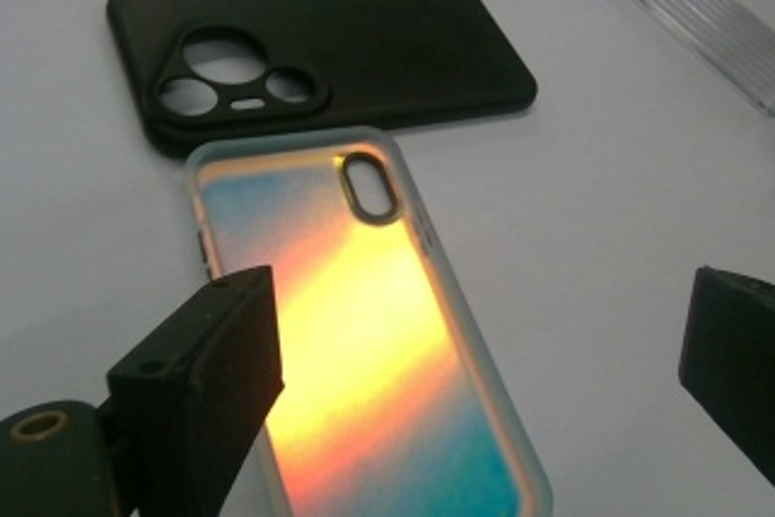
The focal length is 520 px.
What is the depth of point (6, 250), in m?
0.15
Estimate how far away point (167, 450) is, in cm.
6.7
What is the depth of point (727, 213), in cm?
24.8
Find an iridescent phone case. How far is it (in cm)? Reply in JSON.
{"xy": [406, 481], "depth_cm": 14.9}
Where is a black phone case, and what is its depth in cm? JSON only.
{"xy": [404, 64], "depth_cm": 21.7}
